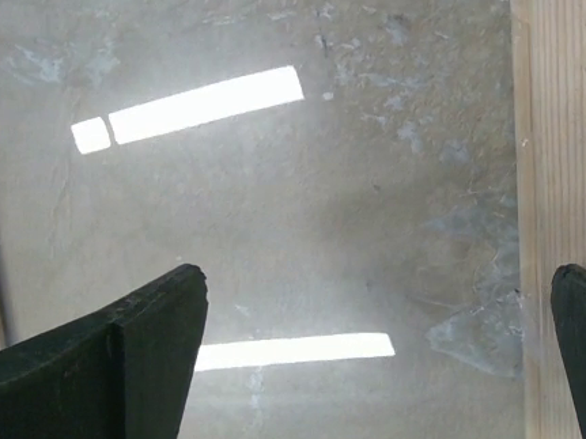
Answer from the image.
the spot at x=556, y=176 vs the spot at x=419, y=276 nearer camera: the spot at x=556, y=176
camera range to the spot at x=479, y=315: 0.178 m
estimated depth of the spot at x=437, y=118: 0.169 m
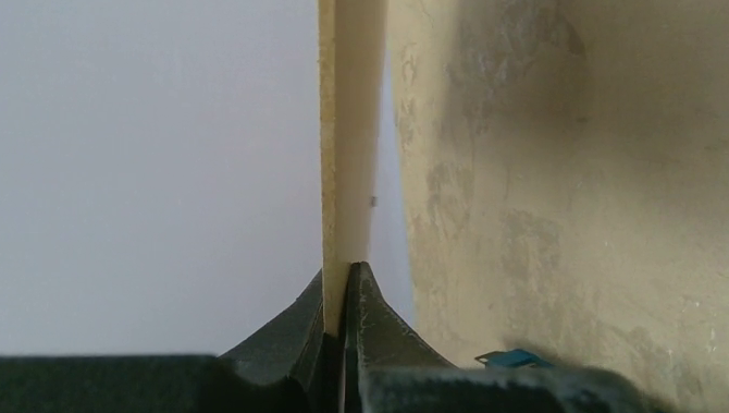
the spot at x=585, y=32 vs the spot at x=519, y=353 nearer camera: the spot at x=585, y=32
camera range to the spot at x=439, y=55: 0.549 m
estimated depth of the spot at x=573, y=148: 0.390 m
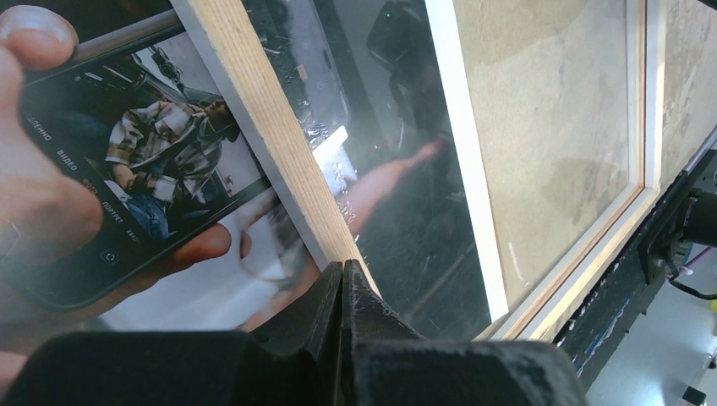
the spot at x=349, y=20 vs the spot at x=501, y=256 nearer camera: the spot at x=349, y=20
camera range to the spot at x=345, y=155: 0.169 m
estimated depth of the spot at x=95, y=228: 0.123 m
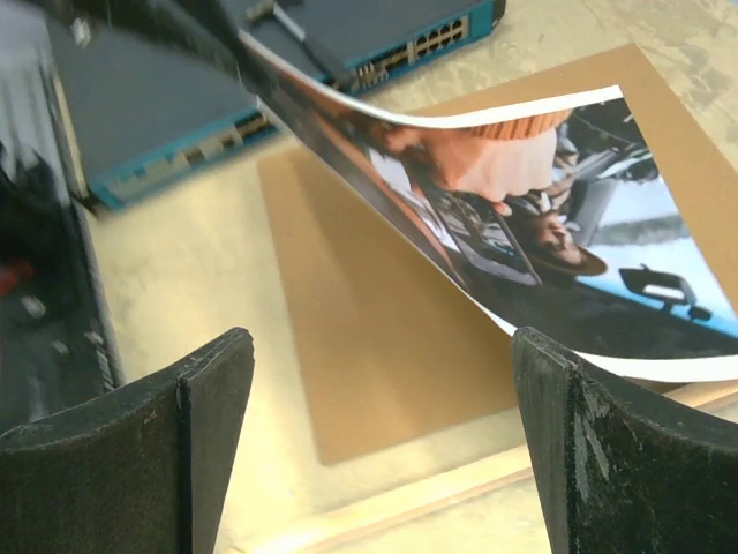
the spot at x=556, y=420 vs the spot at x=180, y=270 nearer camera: the spot at x=556, y=420
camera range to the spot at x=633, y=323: 0.371 m
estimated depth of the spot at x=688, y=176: 0.426 m
